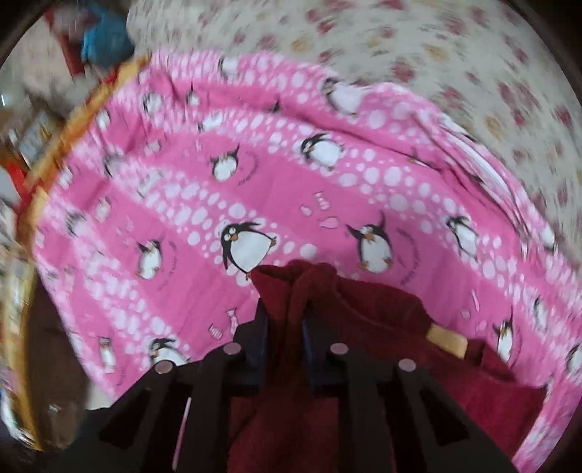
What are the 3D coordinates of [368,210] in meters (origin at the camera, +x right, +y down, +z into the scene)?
(0.086, -0.037, 0.205)

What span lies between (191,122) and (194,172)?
0.143m

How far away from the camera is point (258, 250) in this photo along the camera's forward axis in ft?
0.662

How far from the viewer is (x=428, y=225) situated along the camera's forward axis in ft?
0.611

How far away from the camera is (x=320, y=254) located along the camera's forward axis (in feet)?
0.636

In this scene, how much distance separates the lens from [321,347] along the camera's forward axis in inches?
3.17

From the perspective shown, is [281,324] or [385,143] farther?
[385,143]

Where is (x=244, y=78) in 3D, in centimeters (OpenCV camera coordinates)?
(-5.4, -24.7, 25.1)

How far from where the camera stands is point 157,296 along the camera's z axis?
7.85 inches

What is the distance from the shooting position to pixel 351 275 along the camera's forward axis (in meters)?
0.183

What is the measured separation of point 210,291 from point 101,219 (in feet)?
0.838

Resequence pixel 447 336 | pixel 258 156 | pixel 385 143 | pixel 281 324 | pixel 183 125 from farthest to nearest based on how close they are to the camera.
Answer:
pixel 183 125
pixel 258 156
pixel 385 143
pixel 447 336
pixel 281 324

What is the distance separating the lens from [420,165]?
0.197m

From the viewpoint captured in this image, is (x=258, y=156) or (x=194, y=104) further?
(x=194, y=104)

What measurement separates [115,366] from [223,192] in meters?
0.254

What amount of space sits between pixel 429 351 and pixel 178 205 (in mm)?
286

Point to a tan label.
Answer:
[447,340]

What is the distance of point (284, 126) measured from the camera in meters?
0.258
